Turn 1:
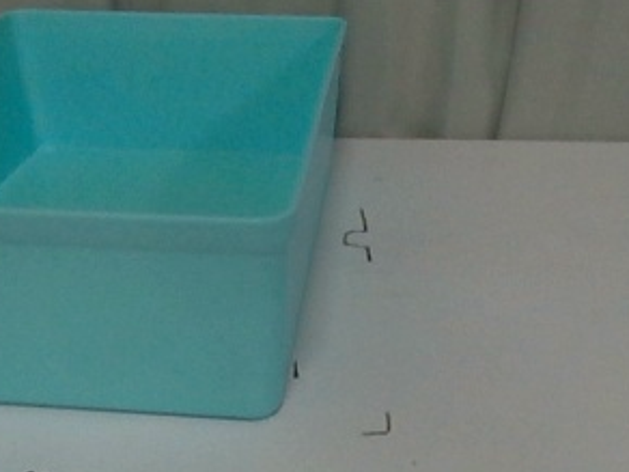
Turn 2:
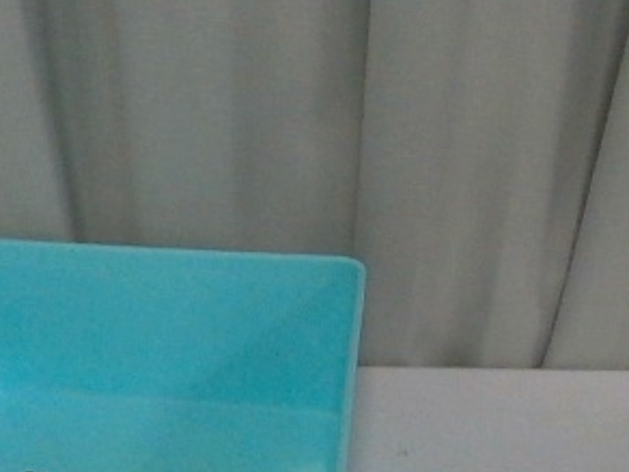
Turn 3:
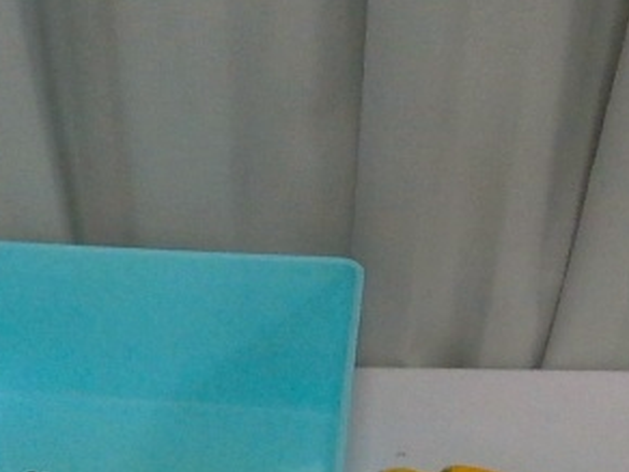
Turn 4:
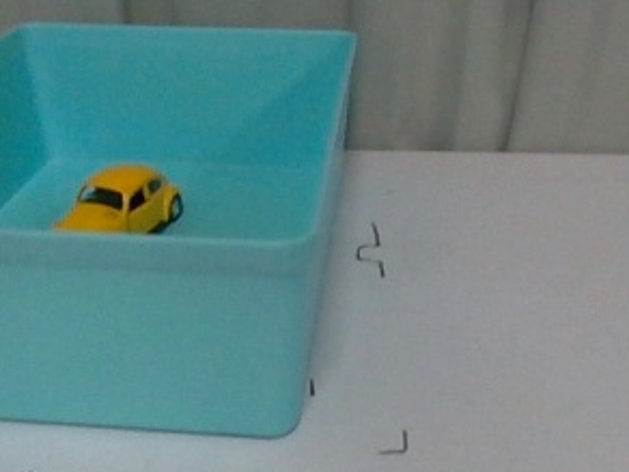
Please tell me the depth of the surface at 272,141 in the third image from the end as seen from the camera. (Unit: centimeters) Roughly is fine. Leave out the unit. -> 48
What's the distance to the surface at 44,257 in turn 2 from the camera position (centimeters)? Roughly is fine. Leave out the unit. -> 47
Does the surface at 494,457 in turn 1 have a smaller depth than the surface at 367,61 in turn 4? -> yes
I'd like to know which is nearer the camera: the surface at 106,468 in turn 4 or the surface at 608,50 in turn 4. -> surface at 106,468 in turn 4
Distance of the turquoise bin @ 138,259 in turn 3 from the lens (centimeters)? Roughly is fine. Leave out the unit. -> 47
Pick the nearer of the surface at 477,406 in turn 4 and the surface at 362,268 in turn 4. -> surface at 477,406 in turn 4
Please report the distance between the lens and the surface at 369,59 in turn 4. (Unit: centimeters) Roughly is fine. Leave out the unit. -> 63
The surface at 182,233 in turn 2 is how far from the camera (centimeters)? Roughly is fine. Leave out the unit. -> 50
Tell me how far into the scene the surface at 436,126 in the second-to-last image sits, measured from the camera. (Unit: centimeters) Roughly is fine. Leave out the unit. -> 46
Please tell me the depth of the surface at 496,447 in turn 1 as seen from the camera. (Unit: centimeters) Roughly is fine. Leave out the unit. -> 38
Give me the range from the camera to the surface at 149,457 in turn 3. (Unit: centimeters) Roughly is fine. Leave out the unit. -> 47
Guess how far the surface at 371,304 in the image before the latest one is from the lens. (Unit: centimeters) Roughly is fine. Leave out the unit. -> 52
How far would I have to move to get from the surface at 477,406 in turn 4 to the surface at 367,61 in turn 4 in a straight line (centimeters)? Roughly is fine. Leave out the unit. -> 30
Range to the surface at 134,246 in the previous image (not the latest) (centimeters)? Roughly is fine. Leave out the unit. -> 51
